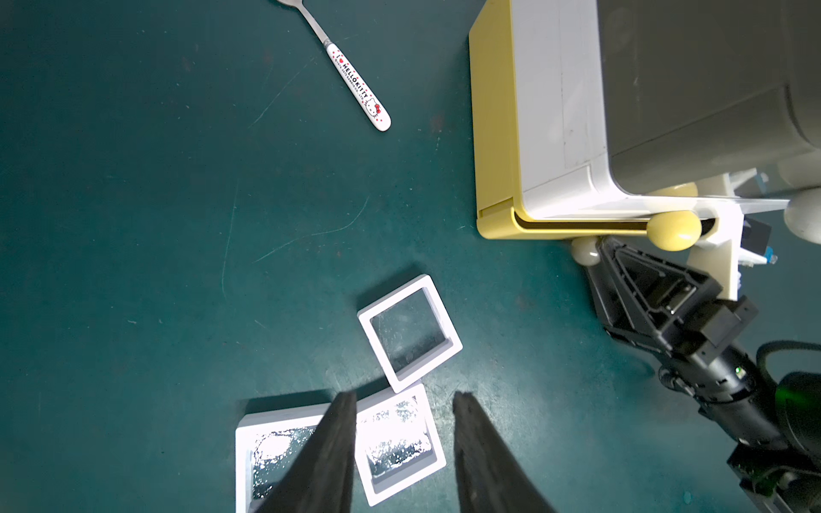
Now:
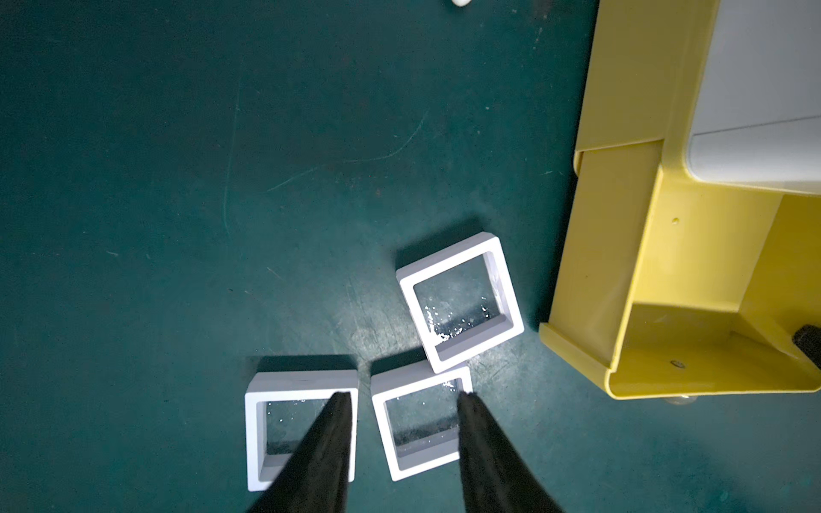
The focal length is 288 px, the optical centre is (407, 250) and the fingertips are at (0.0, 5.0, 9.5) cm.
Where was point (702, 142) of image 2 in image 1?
[527, 196]
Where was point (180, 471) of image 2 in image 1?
out of view
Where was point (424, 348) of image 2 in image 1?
[384, 371]
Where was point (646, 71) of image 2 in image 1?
[498, 159]
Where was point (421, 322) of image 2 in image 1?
[380, 351]
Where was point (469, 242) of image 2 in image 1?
[410, 281]
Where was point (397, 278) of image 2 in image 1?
[358, 317]
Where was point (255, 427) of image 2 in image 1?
[244, 469]
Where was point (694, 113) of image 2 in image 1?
[520, 181]
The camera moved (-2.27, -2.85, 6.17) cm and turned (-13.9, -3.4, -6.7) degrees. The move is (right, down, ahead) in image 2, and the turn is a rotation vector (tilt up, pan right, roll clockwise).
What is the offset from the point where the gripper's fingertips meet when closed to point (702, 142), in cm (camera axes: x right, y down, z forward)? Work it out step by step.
In image 1: (527, 196)
Lens distortion: small
With the camera's turn undone = (527, 196) rotated by (13.9, 3.4, 6.7) degrees = (568, 134)
Shift in x = 568 - 702 = -134 px
Pixels from centre = 568 - 407 = 161 px
Depth = (focal length * move right - pixels from centre * move ahead) / shift = (288 * (-2.27) - 161 * 6.17) / (-134) = (-653.76 - 993.37) / (-134) = -1647.13 / (-134) = 12.3 cm
Right of the camera: about 12.7 cm
Down from the camera: about -4.3 cm
From the fingertips = (right, down, depth) - fingertips = (12.7, -4.3, 12.3) - (0.0, 5.0, 9.5) = (12.7, -9.3, 2.8) cm
Between the fingers? no
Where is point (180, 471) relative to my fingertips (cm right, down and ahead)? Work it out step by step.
In image 1: out of view, so can't triangulate
Estimated depth: about 19.5 cm
Right of the camera: about -15.4 cm
Down from the camera: about 14.1 cm
From the fingertips = (right, down, depth) - fingertips = (-15.4, 14.1, 19.5) - (0.0, 5.0, 9.5) = (-15.4, 9.1, 10.0) cm
Between the fingers? no
